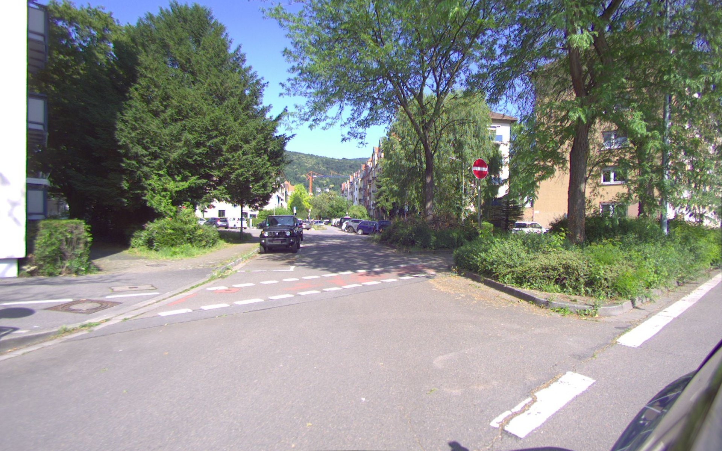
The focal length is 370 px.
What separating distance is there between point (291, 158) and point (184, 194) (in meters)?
6.60

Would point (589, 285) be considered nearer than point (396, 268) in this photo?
Yes

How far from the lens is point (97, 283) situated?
25.4 feet

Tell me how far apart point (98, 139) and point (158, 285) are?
1011 centimetres

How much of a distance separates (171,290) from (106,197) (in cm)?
1074

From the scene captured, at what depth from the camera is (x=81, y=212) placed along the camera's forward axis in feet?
77.4

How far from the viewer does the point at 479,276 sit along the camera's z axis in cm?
911

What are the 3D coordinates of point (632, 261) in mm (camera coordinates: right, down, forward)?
(5350, 740, 7236)

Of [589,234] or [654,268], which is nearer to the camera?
[654,268]

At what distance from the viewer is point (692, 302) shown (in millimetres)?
7094

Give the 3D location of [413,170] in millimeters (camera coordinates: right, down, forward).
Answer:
(3860, -3286, 25311)

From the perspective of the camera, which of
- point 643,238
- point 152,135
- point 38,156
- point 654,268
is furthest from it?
point 38,156

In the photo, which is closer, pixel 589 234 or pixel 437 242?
pixel 589 234

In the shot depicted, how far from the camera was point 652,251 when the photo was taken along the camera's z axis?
9110 mm

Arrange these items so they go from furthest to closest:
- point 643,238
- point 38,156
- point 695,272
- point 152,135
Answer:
point 38,156 > point 152,135 > point 643,238 > point 695,272

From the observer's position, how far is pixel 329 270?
10783 mm

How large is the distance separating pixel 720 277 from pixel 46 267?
17.1m

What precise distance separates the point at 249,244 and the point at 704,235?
1894cm

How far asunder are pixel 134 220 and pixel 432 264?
17.5m

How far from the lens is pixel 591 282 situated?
7.03 m

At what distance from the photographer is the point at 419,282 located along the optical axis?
343 inches

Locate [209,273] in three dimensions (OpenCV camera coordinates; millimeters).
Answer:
(-3845, 1319, 9776)

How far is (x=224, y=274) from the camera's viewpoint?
10.0m
